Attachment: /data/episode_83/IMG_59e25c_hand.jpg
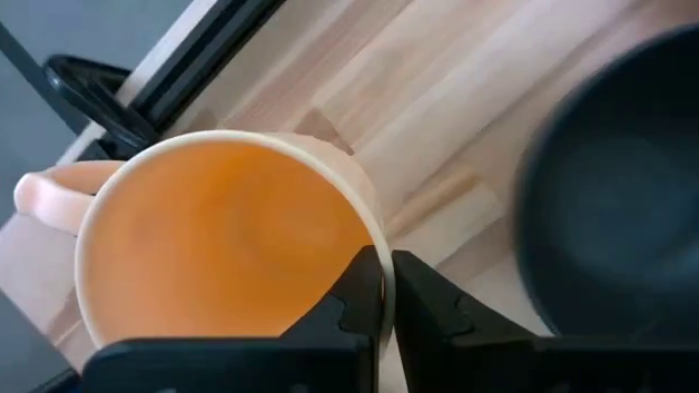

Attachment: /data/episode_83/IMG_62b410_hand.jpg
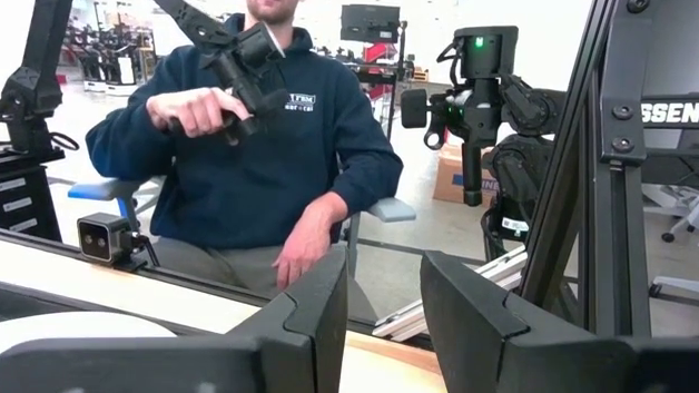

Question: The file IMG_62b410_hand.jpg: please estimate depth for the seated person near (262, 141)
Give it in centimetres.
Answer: The seated person near (262, 141) has a depth from the camera of 63.7 centimeters.

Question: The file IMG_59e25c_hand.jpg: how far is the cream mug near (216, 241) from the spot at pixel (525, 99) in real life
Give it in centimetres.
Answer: Going straight from the spot at pixel (525, 99) to the cream mug near (216, 241) covers 21.3 centimeters.

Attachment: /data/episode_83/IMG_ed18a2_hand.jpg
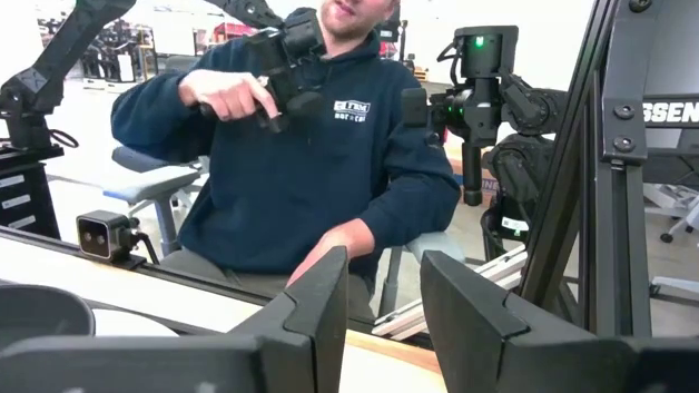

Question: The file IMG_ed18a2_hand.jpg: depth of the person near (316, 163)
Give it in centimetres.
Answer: The person near (316, 163) lies at roughly 55.6 centimeters from the camera.

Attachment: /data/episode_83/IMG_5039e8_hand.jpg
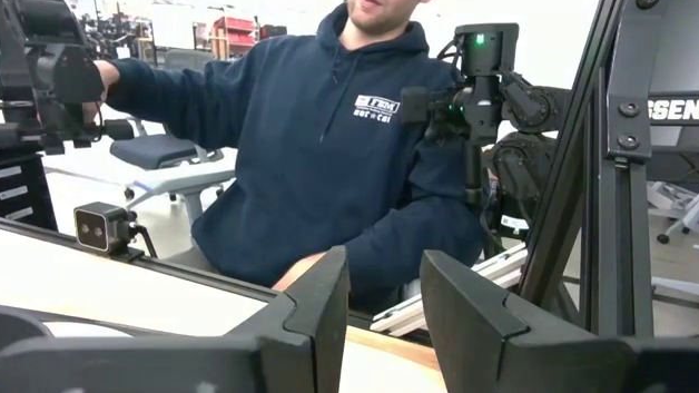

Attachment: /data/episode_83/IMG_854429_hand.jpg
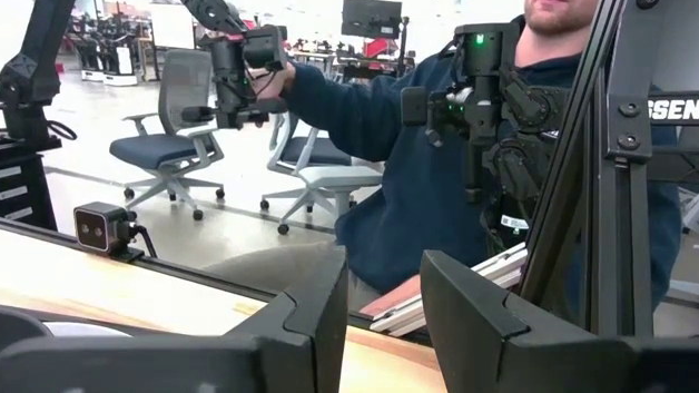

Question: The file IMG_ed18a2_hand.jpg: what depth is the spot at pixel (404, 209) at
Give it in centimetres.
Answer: From where the picture was taken, the spot at pixel (404, 209) is about 51.1 centimeters away.

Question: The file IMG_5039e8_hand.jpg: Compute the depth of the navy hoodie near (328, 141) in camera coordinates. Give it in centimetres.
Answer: The distance between the lens and the navy hoodie near (328, 141) is 52.6 centimeters.

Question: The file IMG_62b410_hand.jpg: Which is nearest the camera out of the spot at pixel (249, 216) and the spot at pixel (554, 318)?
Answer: Comparing how far the spot at pixel (249, 216) and the spot at pixel (554, 318) are from the camera, the nearer is the spot at pixel (554, 318).

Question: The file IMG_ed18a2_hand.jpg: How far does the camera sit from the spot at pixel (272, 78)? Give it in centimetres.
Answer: The distance between the camera and the spot at pixel (272, 78) comes out to 44.9 centimeters.

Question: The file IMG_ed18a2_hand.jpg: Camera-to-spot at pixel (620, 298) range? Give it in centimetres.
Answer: The spot at pixel (620, 298) has a depth from the camera of 15.4 centimeters.

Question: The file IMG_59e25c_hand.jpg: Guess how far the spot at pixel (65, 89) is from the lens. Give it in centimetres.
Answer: The spot at pixel (65, 89) is at a depth of 21.6 centimeters.

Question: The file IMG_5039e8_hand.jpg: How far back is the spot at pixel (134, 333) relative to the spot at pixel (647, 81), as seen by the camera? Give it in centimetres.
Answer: Along the optical axis, the spot at pixel (134, 333) is offset behind the spot at pixel (647, 81) by 13.2 centimeters.

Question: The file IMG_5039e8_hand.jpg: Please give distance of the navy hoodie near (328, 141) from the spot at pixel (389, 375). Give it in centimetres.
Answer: The straight-line distance between the navy hoodie near (328, 141) and the spot at pixel (389, 375) is 32.3 centimeters.

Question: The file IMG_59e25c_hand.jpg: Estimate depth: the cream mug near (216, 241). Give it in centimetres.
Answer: The camera is separated from the cream mug near (216, 241) by 14.4 centimeters.

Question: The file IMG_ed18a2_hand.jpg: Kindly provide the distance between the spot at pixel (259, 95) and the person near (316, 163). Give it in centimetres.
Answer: The direct distance between the spot at pixel (259, 95) and the person near (316, 163) works out to 14.5 centimeters.

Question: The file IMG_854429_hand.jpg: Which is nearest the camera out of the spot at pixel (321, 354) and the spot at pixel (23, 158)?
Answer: Comparing the spot at pixel (321, 354) and the spot at pixel (23, 158), the smaller distance from the camera belongs to the spot at pixel (321, 354).

